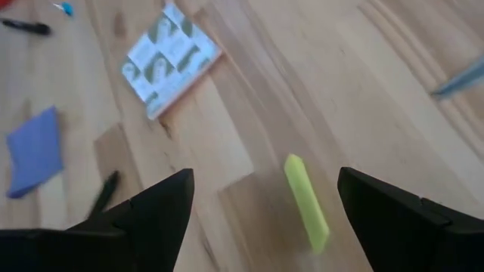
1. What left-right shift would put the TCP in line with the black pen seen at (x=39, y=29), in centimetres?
left by 27.2 cm
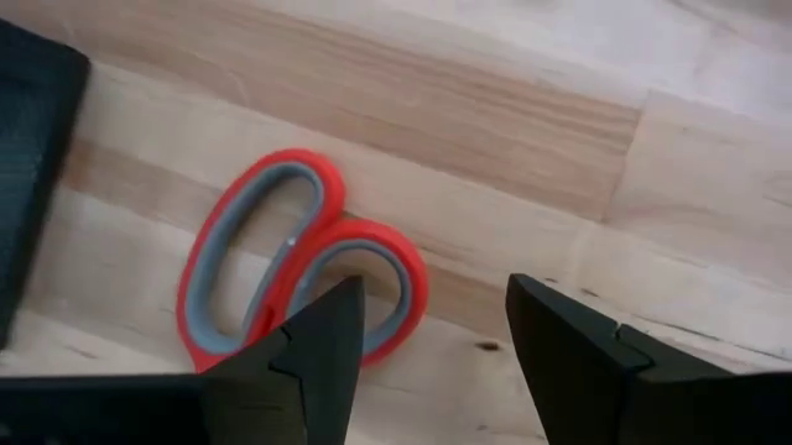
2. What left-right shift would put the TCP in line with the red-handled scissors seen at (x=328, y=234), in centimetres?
left by 3.3 cm
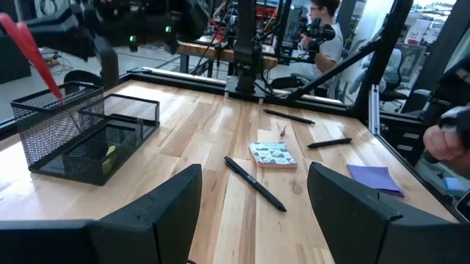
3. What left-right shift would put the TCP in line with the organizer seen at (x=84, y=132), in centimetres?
left by 23.8 cm
